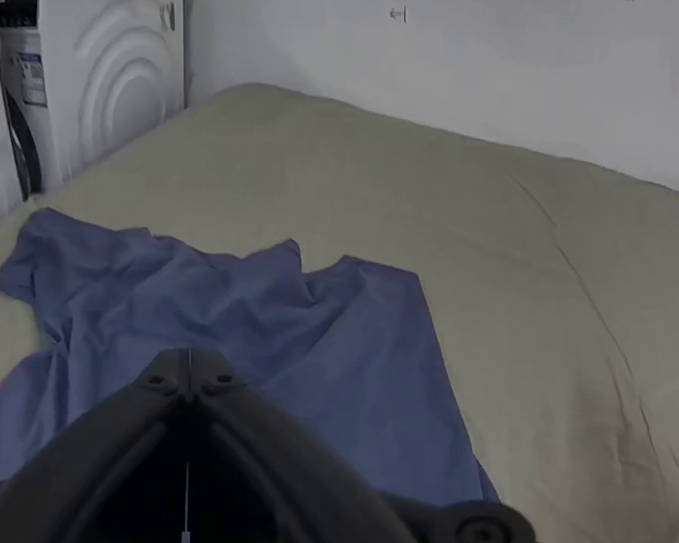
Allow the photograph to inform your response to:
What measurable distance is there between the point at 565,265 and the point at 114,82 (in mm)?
886

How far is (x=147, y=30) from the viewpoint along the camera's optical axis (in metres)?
0.756

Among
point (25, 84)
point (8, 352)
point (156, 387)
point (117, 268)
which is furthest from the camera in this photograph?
point (25, 84)

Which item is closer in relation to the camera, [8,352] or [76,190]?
[8,352]

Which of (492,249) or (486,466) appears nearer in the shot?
(486,466)

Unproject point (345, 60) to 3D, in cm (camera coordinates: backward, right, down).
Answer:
(-111.1, 4.1, -57.6)

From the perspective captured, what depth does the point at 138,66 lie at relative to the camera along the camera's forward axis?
770 mm

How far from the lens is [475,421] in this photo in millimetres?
403

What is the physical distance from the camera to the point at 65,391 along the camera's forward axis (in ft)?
1.110

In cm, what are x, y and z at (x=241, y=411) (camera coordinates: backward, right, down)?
(-8.5, -1.8, 2.9)

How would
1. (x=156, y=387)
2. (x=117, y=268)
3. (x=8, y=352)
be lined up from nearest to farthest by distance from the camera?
1. (x=156, y=387)
2. (x=8, y=352)
3. (x=117, y=268)

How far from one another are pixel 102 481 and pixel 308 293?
1.445 feet

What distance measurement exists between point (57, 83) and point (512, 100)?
3.590 ft

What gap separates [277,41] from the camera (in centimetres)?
111.4

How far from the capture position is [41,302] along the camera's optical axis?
0.396 m

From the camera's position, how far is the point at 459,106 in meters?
1.112

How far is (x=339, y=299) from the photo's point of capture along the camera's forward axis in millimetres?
501

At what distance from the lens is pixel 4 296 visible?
0.391 metres

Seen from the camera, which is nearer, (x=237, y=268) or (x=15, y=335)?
(x=15, y=335)

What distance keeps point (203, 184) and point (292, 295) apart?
267 mm

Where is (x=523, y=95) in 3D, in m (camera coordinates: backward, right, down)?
(-1.053, 0.523, -0.427)

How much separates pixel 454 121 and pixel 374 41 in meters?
0.309

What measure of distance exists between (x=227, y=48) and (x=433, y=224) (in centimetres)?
92.0
